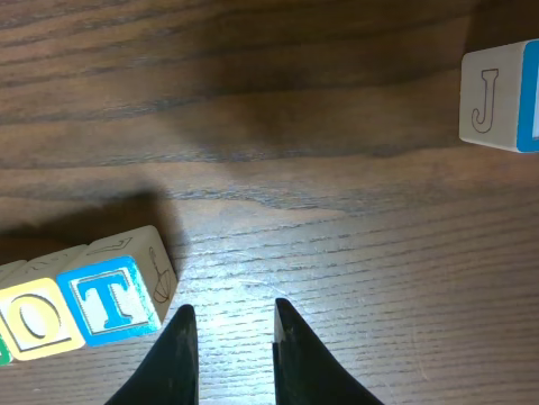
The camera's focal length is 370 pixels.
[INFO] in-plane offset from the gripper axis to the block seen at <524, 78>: 8.1 cm right, 6.1 cm up.
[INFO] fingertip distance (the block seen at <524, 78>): 10.6 cm.
